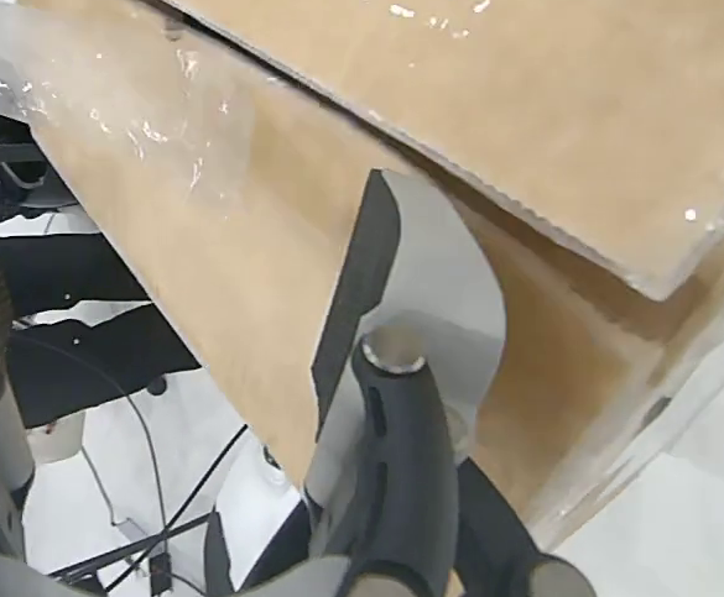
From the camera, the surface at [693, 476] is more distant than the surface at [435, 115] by 18 cm.
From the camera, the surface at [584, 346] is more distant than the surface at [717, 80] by 3 cm.
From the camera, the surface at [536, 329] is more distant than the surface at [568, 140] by 2 cm.
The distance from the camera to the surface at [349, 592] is 6 cm.
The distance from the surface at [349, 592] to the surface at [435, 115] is 8 cm.
